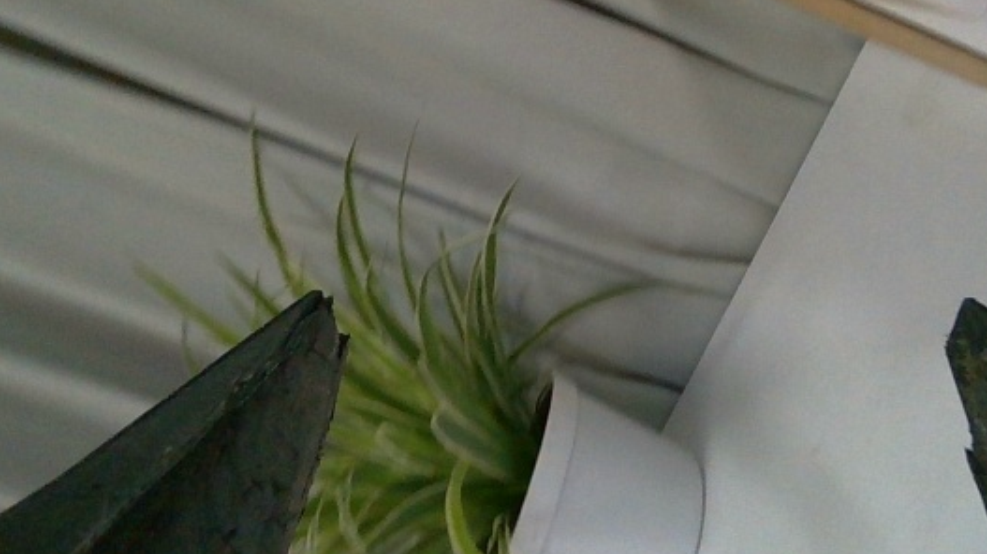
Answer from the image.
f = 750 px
Input: At which pixel can you see a potted plant, and how far away, in centimeters?
Output: 416,423, 49.3cm
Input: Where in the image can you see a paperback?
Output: paperback not found
